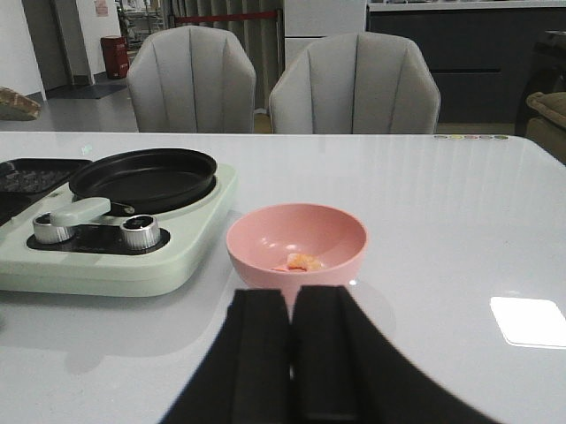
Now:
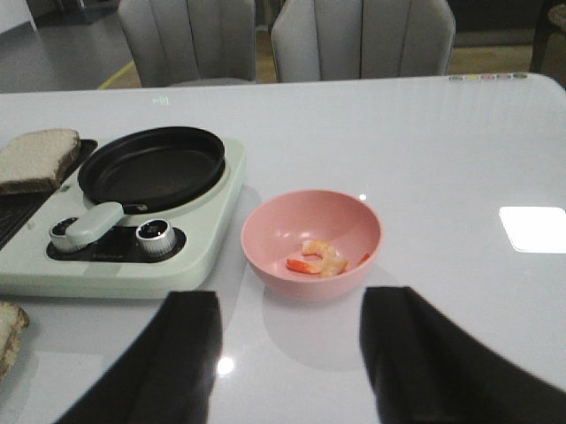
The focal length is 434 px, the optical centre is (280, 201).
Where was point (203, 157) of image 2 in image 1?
[195, 177]
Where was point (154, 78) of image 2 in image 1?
hidden
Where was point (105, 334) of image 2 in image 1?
[75, 331]
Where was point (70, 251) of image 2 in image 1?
[51, 242]
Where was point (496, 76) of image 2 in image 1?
[478, 136]
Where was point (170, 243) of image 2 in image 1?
[154, 238]
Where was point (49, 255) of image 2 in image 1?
[28, 245]
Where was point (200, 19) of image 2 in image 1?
[203, 89]
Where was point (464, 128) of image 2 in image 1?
[449, 174]
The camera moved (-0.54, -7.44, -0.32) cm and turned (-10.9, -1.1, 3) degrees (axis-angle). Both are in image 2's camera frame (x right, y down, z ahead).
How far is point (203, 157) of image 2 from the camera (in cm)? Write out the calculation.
Match in image 1: (195, 177)
Lens distortion: small
Corrected for the turn = (195, 177) rotated by (10.9, 1.1, -3) degrees = (198, 97)
Parallax in y = 97 - 157 = -60 px
Pixels from centre = 97 - 201 = -104 px
Depth = (focal length * move down - pixels from centre * move ahead) / parallax = (434 * (-7.44) - (-104) * (-0.32)) / (-60) = (-3228.96 - 33.28) / (-60) = -3262.24 / (-60) = 54.4 cm
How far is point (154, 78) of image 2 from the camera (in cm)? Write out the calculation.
Match in image 1: hidden, so can't triangulate
Estimated depth: about 168.0 cm
